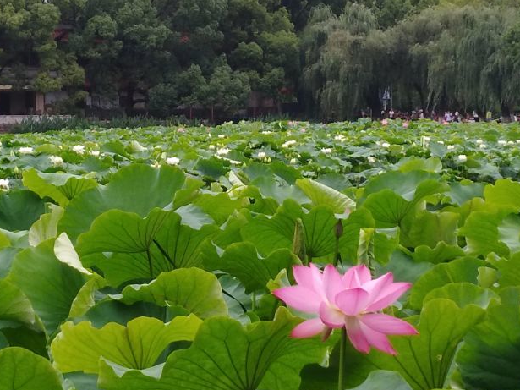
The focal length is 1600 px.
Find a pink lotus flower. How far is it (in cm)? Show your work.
Position in the image: (347, 304)
Endpoints: (277, 288), (418, 331)
Span in the image = √((418 − 277)² + (331 − 288)²) = 147 px
True span ≈ 20.5 cm
Depth = focal length × true span ÷ span in the image = 1600 × 20.5 ÷ 147 = 223.1 cm
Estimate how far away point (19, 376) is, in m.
2.215
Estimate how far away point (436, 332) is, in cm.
227.4
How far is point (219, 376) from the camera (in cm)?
228.2
